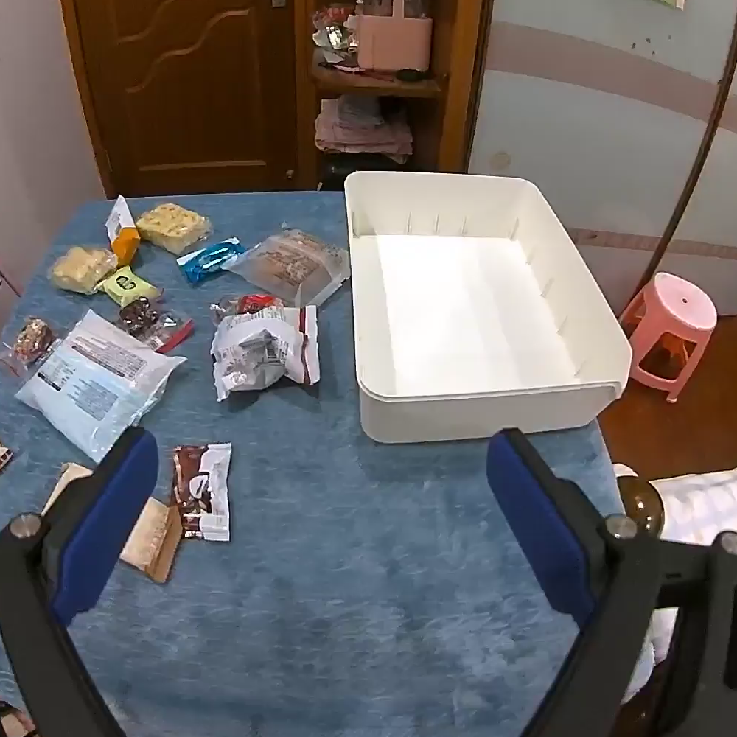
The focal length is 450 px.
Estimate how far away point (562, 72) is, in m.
0.81
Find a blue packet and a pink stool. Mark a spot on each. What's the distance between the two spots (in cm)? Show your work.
Blue packet: at (203, 262), depth: about 51.2 cm
Pink stool: at (671, 306), depth: about 99.4 cm
Offset in the image plane: about 112.1 cm
Depth offset = 99.4 - 51.2 = 48.2 cm
Total distance = sqrt(offset in the image plane^2 + depth offset^2) = sqrt(112.1^2 + 48.2^2) = 122.0 cm
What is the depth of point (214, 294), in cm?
50.1
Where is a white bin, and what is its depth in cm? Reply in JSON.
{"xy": [486, 326], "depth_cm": 46.3}
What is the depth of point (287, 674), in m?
0.23
